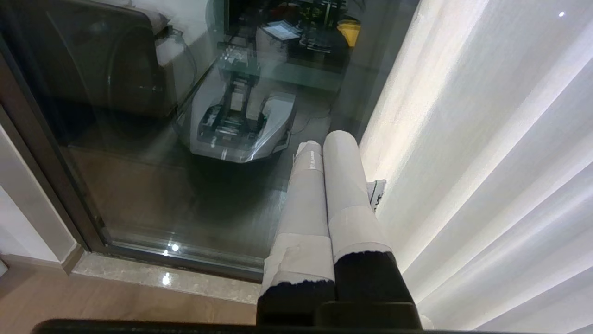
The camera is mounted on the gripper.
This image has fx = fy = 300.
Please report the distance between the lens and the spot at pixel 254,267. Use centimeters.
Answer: ~108.9 centimeters
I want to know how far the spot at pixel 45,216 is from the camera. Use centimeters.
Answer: ~94.0 centimeters
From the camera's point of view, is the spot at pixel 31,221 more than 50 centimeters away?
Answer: yes
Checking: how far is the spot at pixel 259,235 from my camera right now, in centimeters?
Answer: ~96.6 centimeters
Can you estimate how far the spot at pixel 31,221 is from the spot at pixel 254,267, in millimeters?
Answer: ~703 millimeters
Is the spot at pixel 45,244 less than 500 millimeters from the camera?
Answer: no
